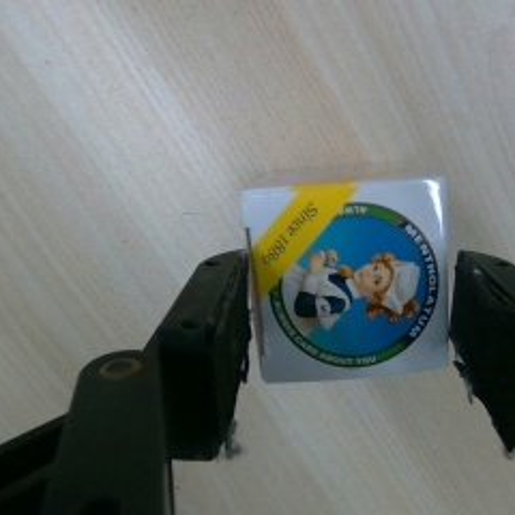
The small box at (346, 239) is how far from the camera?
3.7 in
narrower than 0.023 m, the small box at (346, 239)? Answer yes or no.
no
